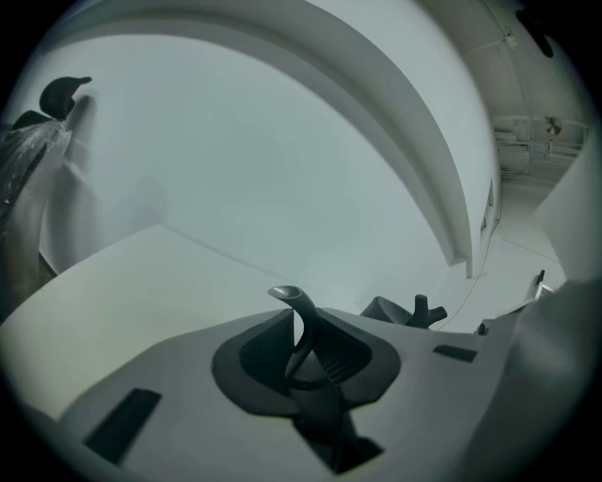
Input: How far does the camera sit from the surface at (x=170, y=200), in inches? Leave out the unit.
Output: 11.9
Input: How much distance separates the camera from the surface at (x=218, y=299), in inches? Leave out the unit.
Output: 10.8
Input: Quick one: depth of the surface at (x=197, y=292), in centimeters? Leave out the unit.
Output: 25.5
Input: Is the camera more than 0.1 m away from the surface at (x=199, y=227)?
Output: Yes
